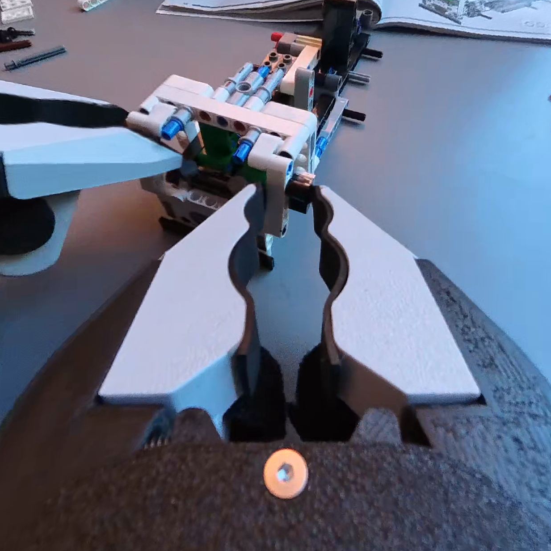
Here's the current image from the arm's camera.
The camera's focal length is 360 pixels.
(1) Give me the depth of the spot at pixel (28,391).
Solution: 70 mm.
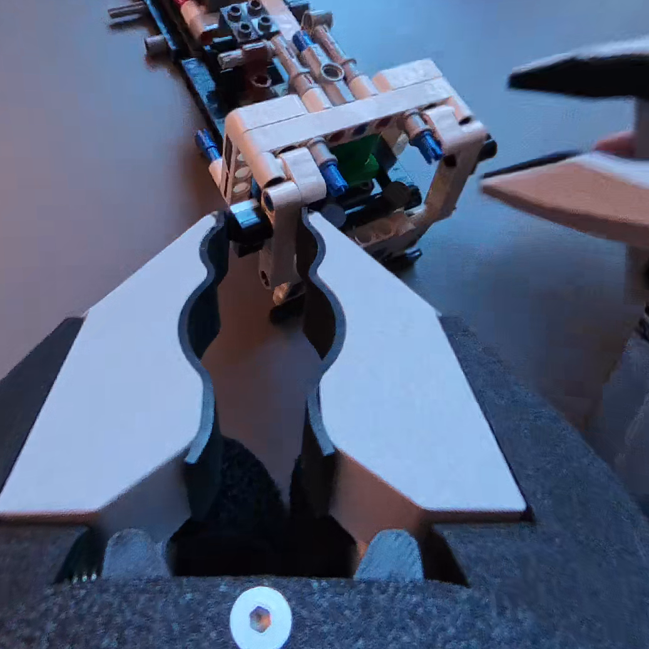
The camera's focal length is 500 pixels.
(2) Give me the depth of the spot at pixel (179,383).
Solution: 81 mm.
